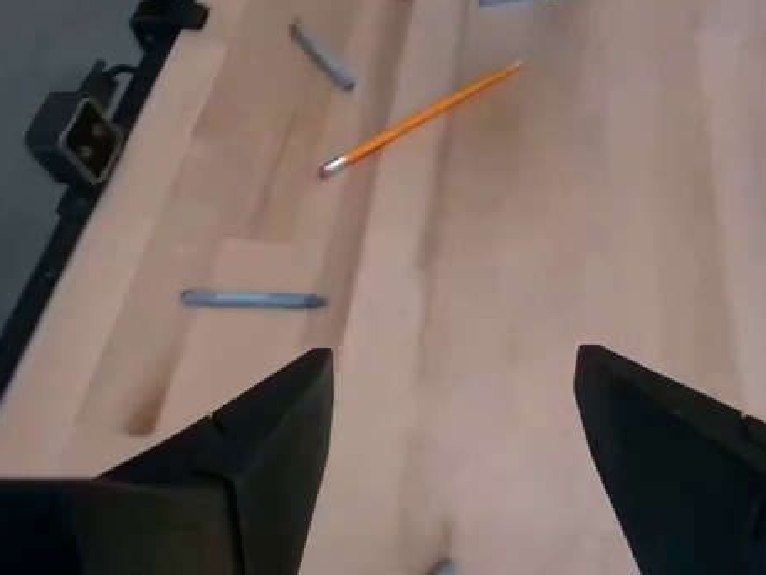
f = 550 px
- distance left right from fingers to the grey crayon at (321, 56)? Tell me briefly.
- 72 millimetres left, more or less.
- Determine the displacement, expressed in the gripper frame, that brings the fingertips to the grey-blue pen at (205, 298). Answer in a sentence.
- Shift 130 millimetres left, 74 millimetres down and 210 millimetres forward.
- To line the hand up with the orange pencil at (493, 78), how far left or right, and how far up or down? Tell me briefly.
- Roughly 60 millimetres right and 51 millimetres up.
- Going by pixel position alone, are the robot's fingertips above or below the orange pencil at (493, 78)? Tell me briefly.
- The robot's fingertips appear below the orange pencil at (493, 78) in the photo.
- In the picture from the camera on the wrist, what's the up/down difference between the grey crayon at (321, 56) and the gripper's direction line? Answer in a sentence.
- Offset is 67 millimetres up.
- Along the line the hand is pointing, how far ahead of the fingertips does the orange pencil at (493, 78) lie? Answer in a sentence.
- It's 346 millimetres.
